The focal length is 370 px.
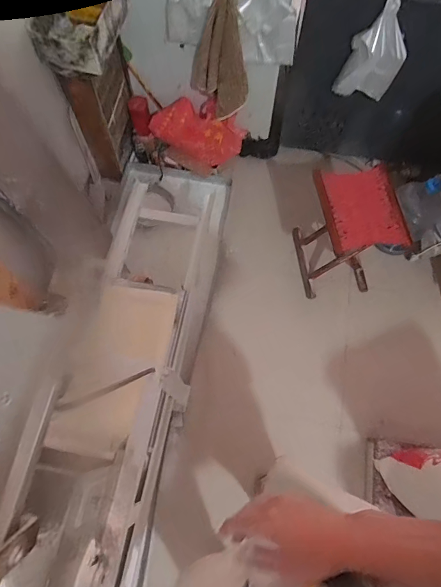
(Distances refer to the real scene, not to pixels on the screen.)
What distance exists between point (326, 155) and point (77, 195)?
1.26m

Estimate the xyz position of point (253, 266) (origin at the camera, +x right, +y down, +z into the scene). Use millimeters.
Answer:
(151, -120, 1686)

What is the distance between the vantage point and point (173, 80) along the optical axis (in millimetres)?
1639

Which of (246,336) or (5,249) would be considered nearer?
(5,249)

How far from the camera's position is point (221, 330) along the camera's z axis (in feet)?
5.02

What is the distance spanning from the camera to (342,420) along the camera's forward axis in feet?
4.78

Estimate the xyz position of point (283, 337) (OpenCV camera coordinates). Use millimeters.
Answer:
(273, 192, 1593)

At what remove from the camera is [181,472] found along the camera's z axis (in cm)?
138.5

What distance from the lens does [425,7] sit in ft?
4.77

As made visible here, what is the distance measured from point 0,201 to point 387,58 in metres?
1.34

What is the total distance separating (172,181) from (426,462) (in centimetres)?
160.0

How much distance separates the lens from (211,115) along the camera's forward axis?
5.634ft

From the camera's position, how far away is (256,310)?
5.289 ft

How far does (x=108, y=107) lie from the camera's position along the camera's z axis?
4.948 ft

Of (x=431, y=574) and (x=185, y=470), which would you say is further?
(x=185, y=470)

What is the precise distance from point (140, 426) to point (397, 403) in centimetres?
119.4

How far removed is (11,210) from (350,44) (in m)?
1.27

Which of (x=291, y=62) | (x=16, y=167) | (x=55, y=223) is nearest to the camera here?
(x=16, y=167)

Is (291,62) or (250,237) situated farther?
(250,237)

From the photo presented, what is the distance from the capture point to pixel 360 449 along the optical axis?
1400 mm

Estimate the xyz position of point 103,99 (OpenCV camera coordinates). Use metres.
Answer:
(-0.443, -0.739, 1.454)

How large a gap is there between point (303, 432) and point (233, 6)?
5.023 feet

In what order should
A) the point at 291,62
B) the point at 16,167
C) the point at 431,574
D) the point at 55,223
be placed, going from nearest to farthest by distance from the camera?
the point at 431,574, the point at 16,167, the point at 55,223, the point at 291,62
